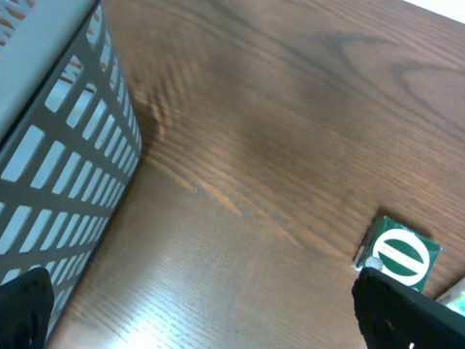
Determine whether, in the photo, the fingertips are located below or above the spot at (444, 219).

The fingertips appear below the spot at (444, 219) in the photo.

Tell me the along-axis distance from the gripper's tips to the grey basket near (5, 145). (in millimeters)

Along where the gripper points, the separation between its tips and the grey basket near (5, 145) is 39 millimeters.

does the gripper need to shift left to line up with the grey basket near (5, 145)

Yes

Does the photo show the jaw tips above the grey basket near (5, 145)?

No.

